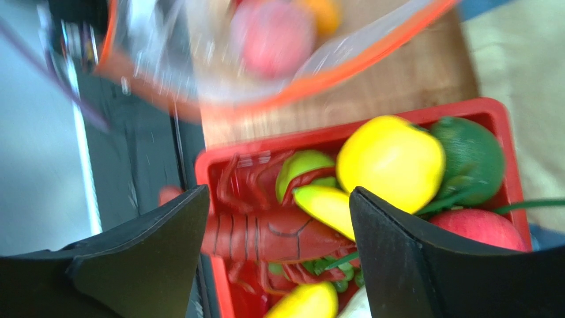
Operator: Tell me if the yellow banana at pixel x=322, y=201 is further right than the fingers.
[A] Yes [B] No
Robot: A
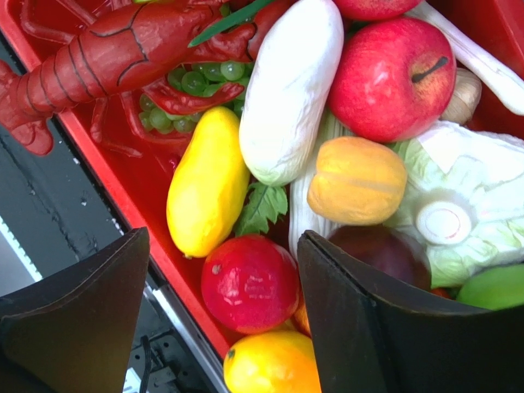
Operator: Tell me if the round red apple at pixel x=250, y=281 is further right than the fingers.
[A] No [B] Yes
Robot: B
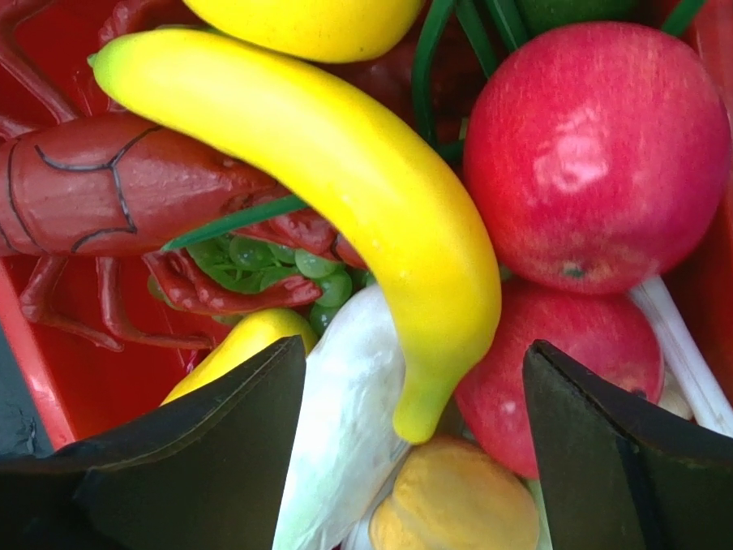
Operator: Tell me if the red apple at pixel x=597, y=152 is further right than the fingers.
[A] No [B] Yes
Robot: B
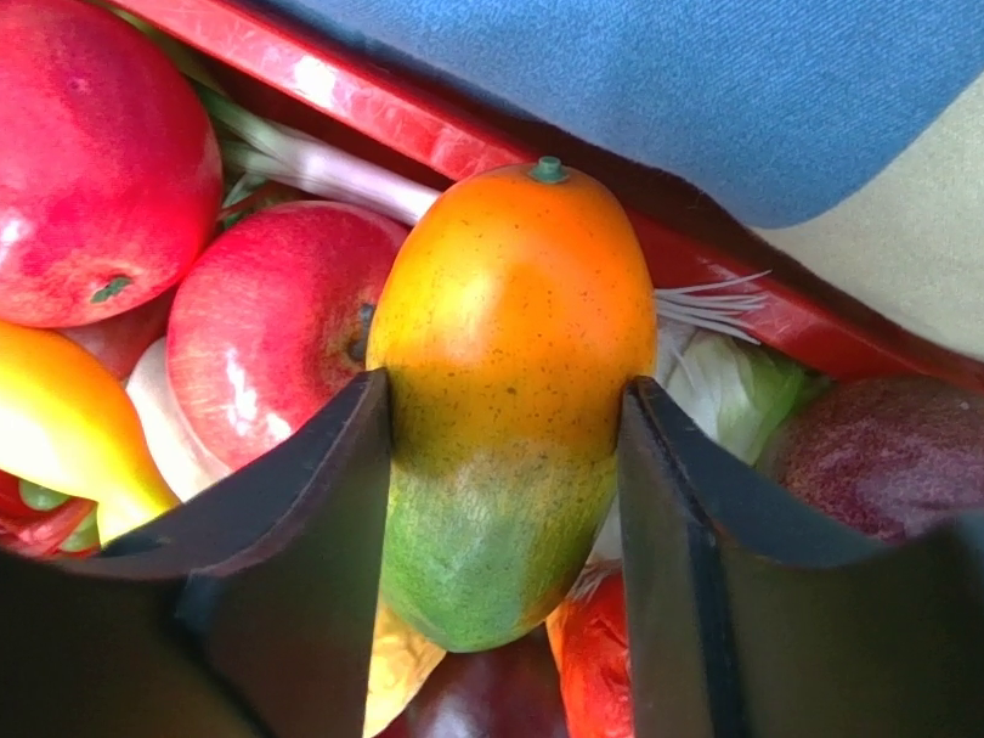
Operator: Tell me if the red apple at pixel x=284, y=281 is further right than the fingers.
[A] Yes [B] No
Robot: B
